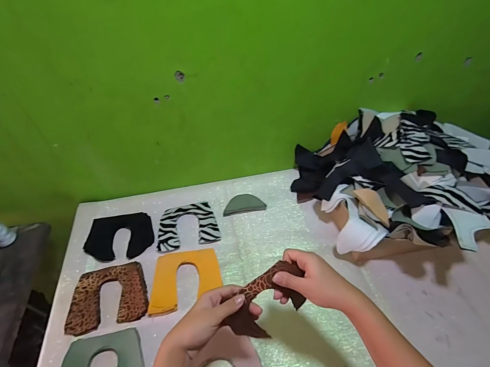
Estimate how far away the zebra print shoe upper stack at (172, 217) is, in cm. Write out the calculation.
Endpoints: (156, 245), (220, 232)
True size ~ 16.8 cm
Apparent size = sqrt((220 - 156)**2 + (245 - 232)**2) = 65 px
Focal length ~ 270 px
Depth = focal length * true size / apparent size = 270 * 16.8 / 65 = 69.8 cm
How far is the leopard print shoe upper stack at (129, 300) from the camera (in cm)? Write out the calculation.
Endpoints: (65, 320), (148, 299)
True size ~ 18.4 cm
Apparent size = sqrt((148 - 65)**2 + (320 - 299)**2) = 86 px
Depth = focal length * true size / apparent size = 270 * 18.4 / 86 = 57.8 cm
